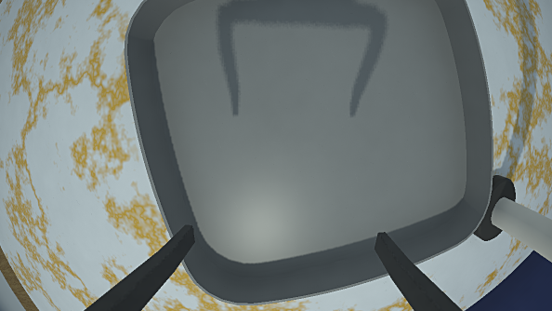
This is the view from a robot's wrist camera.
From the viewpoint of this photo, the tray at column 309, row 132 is 195 mm away.
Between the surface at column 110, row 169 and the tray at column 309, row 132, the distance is 215 mm.
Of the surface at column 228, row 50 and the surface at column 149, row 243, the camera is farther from the surface at column 149, row 243.
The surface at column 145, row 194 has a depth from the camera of 209 mm.
